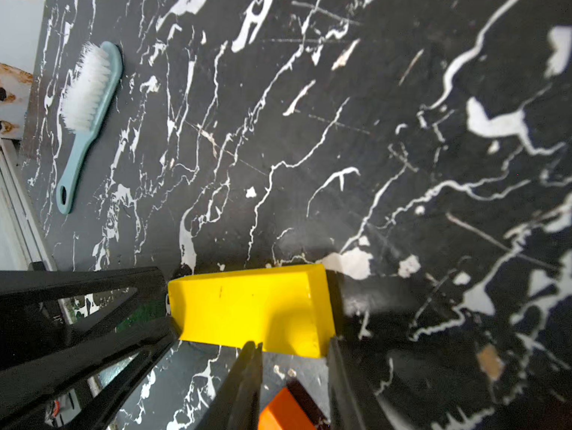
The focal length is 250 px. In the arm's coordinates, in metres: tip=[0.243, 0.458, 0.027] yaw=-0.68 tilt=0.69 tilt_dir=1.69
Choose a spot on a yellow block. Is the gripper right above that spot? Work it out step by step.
Yellow block: pixel (269, 307)
Where the gripper would land: (296, 353)
Gap right in the picture ≈ -0.010 m
Gap up in the picture ≈ 0.016 m
Picture right, in the arm's axes = (cos(yaw), sin(yaw)) = (cos(-0.68), sin(-0.68)) = (0.778, -0.629)
Picture up, in the arm's axes = (-sin(yaw), cos(yaw)) = (0.629, 0.778)
Move = gap right * picture right + gap up * picture up = -0.010 * (0.778, -0.629) + 0.016 * (0.629, 0.778) = (0.002, 0.019) m
Target = tip + move = (0.243, 0.458) + (0.002, 0.019) = (0.245, 0.477) m
Length of the move = sqrt(0.002^2 + 0.019^2) = 0.019 m
Lined up (within 0.02 m)? 0.019 < 0.02, so yes
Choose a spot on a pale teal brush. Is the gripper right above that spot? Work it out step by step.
Pale teal brush: pixel (89, 92)
Where the gripper would land: (296, 353)
Gap right in the picture ≈ -0.174 m
Gap up in the picture ≈ 0.129 m
Picture right, in the arm's axes = (cos(yaw), sin(yaw)) = (cos(-0.68), sin(-0.68)) = (0.778, -0.629)
Picture up, in the arm's axes = (-sin(yaw), cos(yaw)) = (0.629, 0.778)
Move = gap right * picture right + gap up * picture up = -0.174 * (0.778, -0.629) + 0.129 * (0.629, 0.778) = (-0.054, 0.210) m
Target = tip + move = (0.243, 0.458) + (-0.054, 0.210) = (0.189, 0.668) m
Length of the move = sqrt((-0.054)^2 + 0.210^2) = 0.217 m
Lined up (within 0.02 m)? 0.217 >= 0.02, so no
